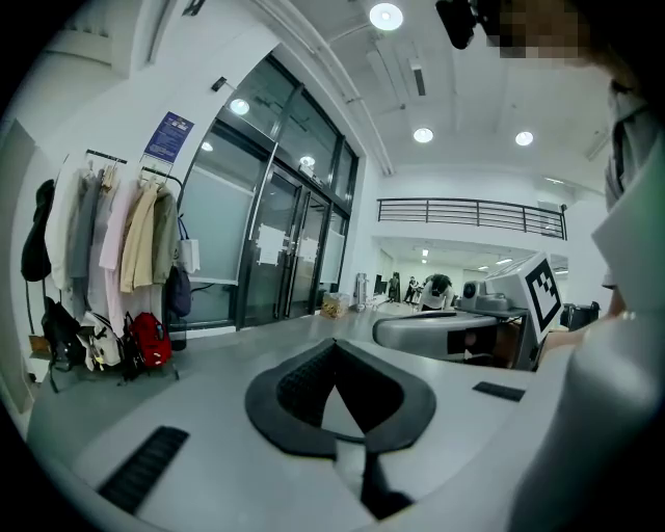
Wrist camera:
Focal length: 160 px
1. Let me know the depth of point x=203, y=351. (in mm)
about 1203 millimeters
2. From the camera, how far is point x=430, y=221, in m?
about 4.126 meters
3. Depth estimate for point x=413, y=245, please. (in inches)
about 210.1 inches
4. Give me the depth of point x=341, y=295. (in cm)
about 352.2 centimeters
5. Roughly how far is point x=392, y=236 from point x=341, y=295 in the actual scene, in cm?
about 261.3 centimeters
